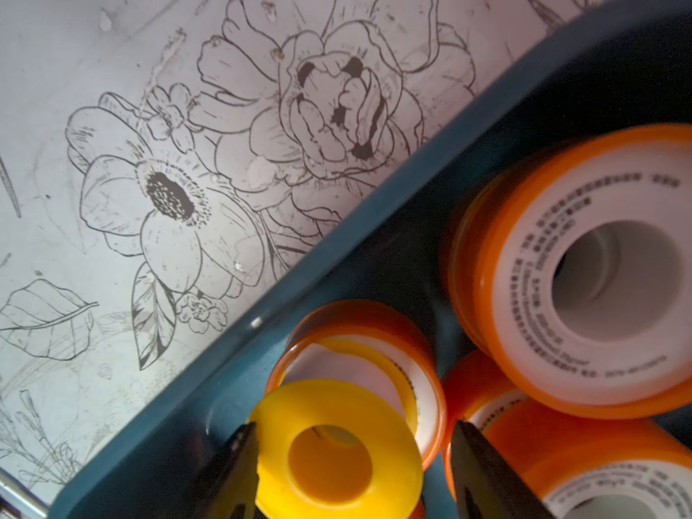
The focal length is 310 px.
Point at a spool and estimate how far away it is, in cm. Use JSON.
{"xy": [622, 276], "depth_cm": 9.1}
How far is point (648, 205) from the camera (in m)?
0.074
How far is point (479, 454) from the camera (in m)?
0.079
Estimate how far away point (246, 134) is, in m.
0.125
